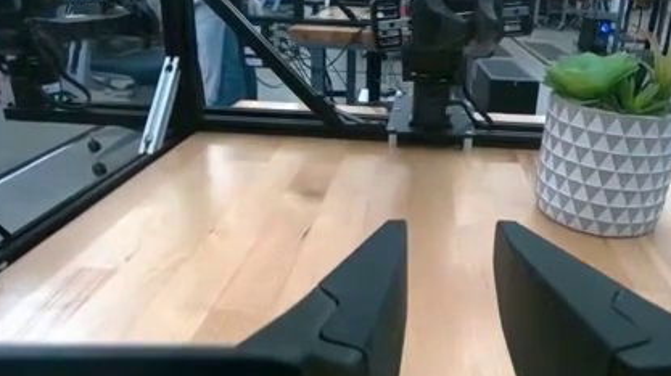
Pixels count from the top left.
Report the point-to-point distance between the spot at pixel (530, 257) and the spot at pixel (646, 182). Report lengths in centimeters.

Taking depth into account, the spot at pixel (530, 257) and the spot at pixel (646, 182) are 45.2 centimeters apart.

Depth of the spot at pixel (620, 306) from the viewer in centimeters?

In camera coordinates, the spot at pixel (620, 306) has a depth of 6.7 centimeters.

How much further from the lens than the spot at pixel (456, 349) is the spot at pixel (555, 187) in centimeters?

In this image, the spot at pixel (555, 187) is behind the spot at pixel (456, 349) by roughly 15.4 centimeters.

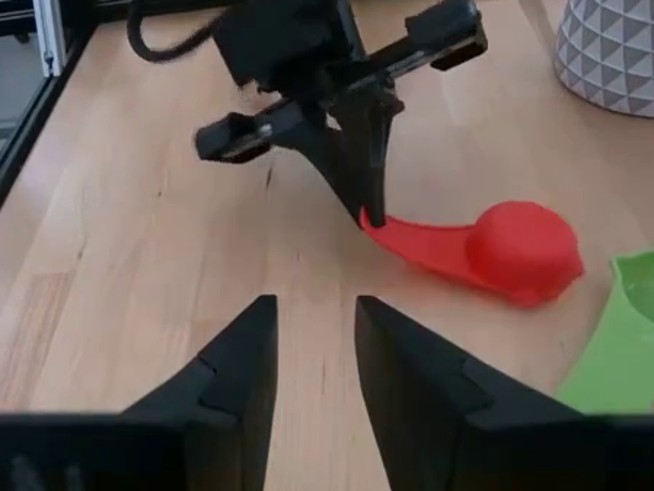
Report the point-to-point distance between the spot at pixel (179, 184) and the spot at pixel (385, 26). Report lengths in centimeters.

Taking depth into account, the spot at pixel (179, 184) and the spot at pixel (385, 26) are 26.9 centimeters apart.

Depth of the spot at pixel (533, 166) from the viewer in centimeters?

In camera coordinates, the spot at pixel (533, 166) has a depth of 35.1 centimeters.

How much further from the lens than the spot at pixel (139, 332) is the spot at pixel (179, 184) in centimeters?

In this image, the spot at pixel (179, 184) is behind the spot at pixel (139, 332) by roughly 8.0 centimeters.

